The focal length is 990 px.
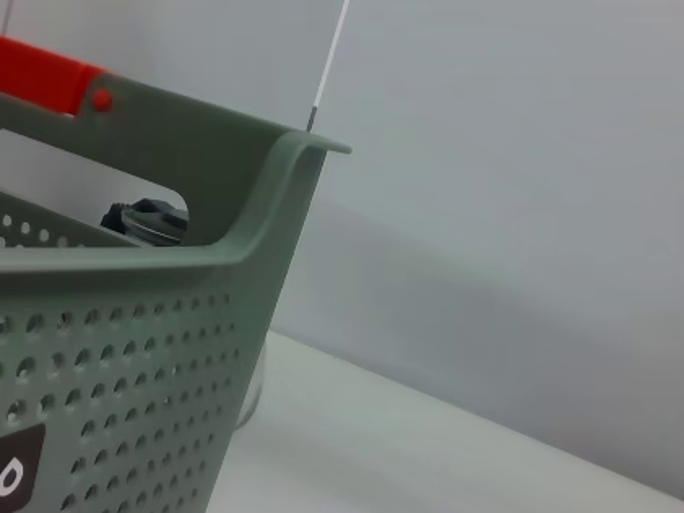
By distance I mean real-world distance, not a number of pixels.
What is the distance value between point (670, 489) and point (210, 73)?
49.6cm

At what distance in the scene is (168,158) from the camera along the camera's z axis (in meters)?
0.386

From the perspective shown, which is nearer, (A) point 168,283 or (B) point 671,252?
(A) point 168,283

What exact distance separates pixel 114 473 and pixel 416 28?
2.186 feet

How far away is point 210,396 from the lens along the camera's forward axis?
0.306 meters

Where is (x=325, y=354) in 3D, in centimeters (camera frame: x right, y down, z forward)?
(-1.4, 8.7, 87.3)

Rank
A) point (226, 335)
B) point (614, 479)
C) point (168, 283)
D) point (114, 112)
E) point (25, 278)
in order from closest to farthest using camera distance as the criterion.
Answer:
point (25, 278) < point (168, 283) < point (226, 335) < point (114, 112) < point (614, 479)

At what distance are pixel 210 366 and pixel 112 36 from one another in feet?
1.240

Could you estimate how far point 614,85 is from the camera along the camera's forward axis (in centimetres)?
82.1

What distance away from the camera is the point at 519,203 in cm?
84.6

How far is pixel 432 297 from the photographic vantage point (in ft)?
2.857

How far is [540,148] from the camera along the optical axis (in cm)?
84.0

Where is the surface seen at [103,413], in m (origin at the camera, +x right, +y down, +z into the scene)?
(-0.060, 0.040, 0.245)

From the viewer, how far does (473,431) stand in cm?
77.6

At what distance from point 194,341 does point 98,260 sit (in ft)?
0.248

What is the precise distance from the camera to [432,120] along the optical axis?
2.835 ft

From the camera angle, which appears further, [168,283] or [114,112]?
[114,112]

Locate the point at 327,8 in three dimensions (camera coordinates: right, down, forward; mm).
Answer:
(-13, -215, 869)

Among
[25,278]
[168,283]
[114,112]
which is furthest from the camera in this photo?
[114,112]

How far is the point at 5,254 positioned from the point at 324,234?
27.96 inches

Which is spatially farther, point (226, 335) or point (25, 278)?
point (226, 335)

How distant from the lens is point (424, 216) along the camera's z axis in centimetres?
87.0

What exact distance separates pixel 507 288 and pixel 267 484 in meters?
0.380
